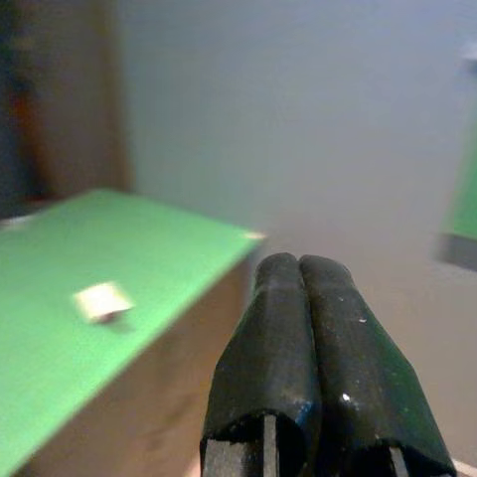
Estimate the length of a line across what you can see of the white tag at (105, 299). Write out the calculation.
True size ≈ 6.1 cm
Endpoints: (82, 311), (121, 292)
Apparent size = √((121 − 82)² + (311 − 292)²) = 43 px
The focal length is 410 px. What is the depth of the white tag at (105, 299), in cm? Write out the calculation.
Depth = focal length × true size / apparent size = 410 × 6.1 / 43 = 58.2 cm
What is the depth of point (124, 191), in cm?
90.7
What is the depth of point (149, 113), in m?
0.801
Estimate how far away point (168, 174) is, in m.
0.846
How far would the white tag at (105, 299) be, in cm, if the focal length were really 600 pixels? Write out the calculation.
Depth = focal length × true size / apparent size = 600 × 6.1 / 43 = 85.1 cm
